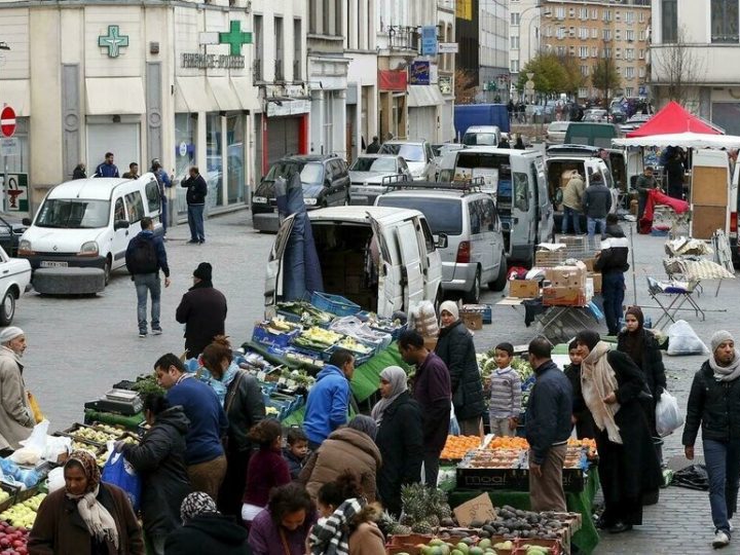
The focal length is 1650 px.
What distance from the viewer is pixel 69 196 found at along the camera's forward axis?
29.0 meters

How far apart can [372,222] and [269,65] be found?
31485 millimetres

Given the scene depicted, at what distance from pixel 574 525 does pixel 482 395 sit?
2.90 m

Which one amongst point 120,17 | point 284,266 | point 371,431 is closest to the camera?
point 371,431

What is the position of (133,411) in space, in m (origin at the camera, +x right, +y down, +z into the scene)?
(-2.00, 1.13, 13.97)

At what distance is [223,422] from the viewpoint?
11731mm

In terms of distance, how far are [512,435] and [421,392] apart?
2.25 meters

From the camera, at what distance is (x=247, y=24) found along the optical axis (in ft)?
158

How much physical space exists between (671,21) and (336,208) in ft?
144

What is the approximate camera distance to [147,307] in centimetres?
2519

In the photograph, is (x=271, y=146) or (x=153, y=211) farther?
(x=271, y=146)

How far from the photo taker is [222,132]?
45.7 meters

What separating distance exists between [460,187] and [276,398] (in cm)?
1221

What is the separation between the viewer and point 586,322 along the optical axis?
22503 millimetres

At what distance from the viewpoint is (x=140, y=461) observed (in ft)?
34.3

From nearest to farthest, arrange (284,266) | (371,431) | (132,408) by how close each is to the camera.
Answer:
(371,431)
(132,408)
(284,266)

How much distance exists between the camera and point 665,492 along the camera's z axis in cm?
1444

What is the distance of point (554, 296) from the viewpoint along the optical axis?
71.6 ft

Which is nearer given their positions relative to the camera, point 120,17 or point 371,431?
point 371,431

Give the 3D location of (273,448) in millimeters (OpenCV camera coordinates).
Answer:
(-629, 1121, 10815)

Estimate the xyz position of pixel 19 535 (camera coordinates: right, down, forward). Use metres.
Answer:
(-2.44, 1.80, 11.49)

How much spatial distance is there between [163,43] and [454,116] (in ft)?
130
